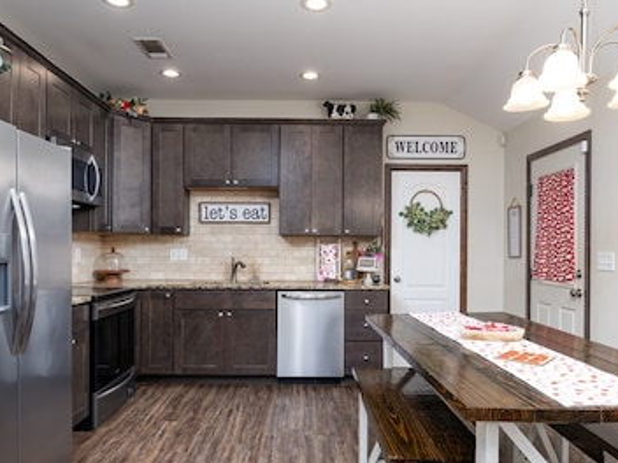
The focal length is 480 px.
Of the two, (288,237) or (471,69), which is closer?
(471,69)

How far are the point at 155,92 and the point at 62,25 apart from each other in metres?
1.39

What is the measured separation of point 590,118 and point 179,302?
3.50 metres

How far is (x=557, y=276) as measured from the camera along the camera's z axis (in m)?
3.77

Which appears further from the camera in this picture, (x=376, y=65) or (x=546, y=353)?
(x=376, y=65)

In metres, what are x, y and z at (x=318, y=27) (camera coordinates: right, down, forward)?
(0.06, -1.34, 3.20)

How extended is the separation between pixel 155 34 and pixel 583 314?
3.58 metres

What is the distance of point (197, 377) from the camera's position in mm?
4237

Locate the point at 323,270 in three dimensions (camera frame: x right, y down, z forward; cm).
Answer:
(15, 40, 476)

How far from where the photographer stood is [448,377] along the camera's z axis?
1.55m

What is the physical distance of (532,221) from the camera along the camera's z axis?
425 cm

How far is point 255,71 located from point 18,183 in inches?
94.5

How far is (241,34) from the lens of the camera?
3.31 m

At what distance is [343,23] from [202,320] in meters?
2.64

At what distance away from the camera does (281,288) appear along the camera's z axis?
4217 millimetres

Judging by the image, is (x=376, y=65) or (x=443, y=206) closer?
(x=376, y=65)

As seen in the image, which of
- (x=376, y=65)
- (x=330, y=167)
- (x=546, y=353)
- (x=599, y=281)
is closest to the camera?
(x=546, y=353)

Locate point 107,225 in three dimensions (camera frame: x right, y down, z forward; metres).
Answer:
(-1.75, -0.05, 4.16)

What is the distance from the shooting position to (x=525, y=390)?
4.68 ft

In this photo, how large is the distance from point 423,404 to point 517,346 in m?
0.48

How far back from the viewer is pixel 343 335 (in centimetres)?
423

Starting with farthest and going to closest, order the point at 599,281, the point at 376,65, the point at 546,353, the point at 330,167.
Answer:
the point at 330,167, the point at 376,65, the point at 599,281, the point at 546,353

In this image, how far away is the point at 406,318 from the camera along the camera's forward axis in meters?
2.82
